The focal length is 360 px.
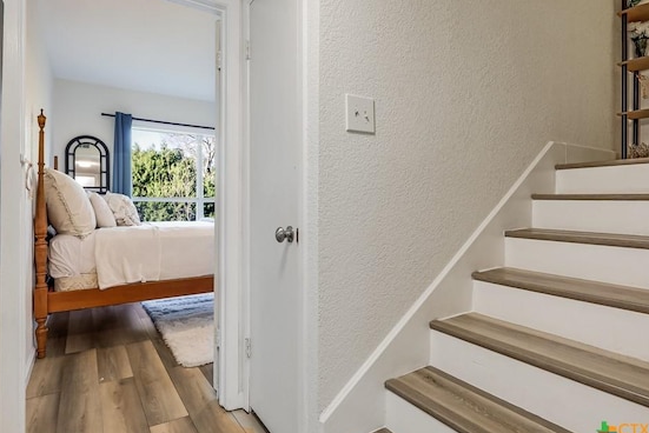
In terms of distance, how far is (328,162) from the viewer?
126 cm

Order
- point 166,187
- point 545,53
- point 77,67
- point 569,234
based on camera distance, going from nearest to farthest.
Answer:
point 569,234, point 545,53, point 77,67, point 166,187

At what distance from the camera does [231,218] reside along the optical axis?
5.72ft

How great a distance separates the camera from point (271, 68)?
149 centimetres

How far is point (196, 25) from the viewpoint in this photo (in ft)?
10.7

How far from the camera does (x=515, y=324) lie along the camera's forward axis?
1.45 m

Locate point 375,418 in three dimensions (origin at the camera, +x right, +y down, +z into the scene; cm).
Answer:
(19, 74, 136)

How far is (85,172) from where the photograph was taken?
4.94 m

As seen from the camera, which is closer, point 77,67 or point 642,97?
point 642,97

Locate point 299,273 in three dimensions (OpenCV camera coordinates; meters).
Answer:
(-0.09, 0.20, 1.30)

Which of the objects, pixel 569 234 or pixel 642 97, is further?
pixel 642 97

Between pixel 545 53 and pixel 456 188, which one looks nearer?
pixel 456 188

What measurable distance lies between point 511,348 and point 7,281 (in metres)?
1.74

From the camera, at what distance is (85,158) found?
4.94 metres

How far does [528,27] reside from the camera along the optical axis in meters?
1.82

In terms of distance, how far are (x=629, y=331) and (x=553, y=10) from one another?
1693mm

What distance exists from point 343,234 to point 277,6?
965mm

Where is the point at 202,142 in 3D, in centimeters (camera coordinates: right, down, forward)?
(-207, -125, 602)

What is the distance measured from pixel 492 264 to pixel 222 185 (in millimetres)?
1337

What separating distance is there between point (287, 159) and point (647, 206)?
146cm

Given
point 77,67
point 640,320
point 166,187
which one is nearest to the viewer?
point 640,320

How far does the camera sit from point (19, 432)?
4.26 ft

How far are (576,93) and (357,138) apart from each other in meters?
1.56
